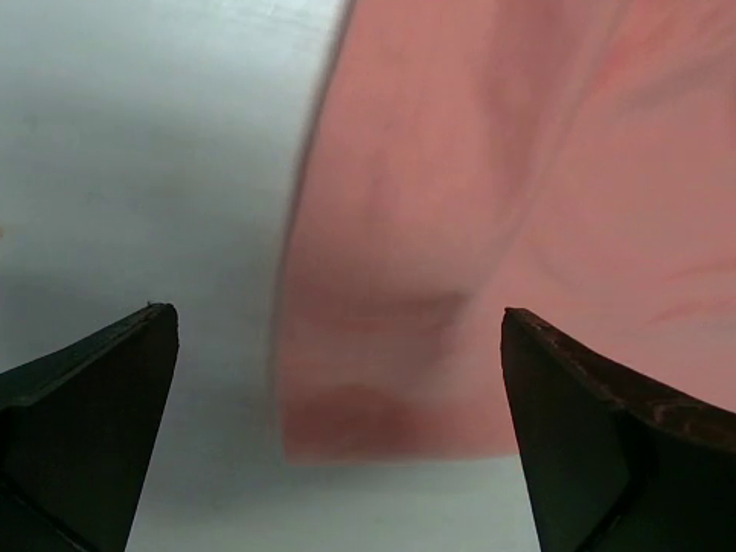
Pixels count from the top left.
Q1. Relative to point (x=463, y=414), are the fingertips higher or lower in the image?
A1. Higher

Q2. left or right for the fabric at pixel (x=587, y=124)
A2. Right

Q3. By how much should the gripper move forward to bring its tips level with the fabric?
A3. Approximately 6.1 cm

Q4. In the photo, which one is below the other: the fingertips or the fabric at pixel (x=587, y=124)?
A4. The fingertips

